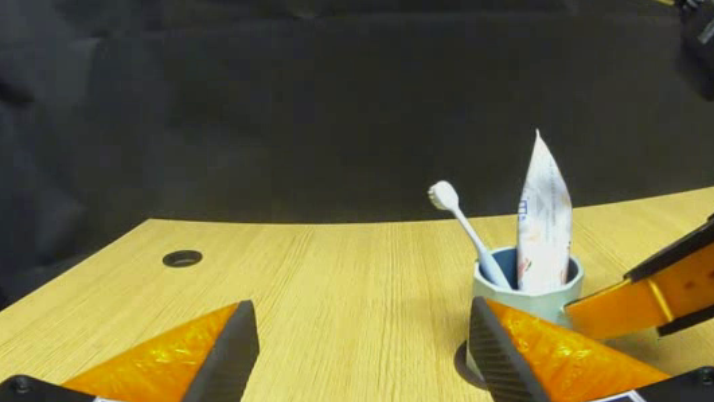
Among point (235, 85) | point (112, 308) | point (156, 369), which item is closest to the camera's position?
point (156, 369)

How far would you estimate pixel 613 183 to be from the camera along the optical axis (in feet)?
1.995

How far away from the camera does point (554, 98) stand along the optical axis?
53.7cm

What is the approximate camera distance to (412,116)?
0.563 metres

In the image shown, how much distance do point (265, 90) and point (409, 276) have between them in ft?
1.091

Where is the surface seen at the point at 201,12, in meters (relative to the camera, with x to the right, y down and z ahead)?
(-0.212, -0.277, 0.496)

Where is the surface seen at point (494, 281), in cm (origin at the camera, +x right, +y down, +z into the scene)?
(10.4, 7.4, 31.7)

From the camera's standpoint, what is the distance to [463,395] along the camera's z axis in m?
0.317

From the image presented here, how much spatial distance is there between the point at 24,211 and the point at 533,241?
2.410 feet

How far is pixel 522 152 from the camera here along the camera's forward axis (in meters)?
0.585

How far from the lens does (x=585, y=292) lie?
43.3cm

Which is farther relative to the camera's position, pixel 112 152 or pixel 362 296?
pixel 112 152

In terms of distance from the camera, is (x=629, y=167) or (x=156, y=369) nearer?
(x=156, y=369)

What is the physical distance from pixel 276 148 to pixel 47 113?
1.253 ft

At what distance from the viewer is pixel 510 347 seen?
0.116 m

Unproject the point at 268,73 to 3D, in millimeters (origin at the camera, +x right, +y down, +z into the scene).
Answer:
(-120, -190, 539)

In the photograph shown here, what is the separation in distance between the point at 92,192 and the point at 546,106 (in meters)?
0.750

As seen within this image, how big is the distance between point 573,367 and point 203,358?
3.98 inches

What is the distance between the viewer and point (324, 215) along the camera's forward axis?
66.1cm

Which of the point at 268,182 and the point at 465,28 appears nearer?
the point at 465,28

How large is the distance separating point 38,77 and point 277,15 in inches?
15.54

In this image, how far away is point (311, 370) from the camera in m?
0.361

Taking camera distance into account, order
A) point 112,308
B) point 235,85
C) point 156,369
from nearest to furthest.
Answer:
point 156,369 → point 112,308 → point 235,85
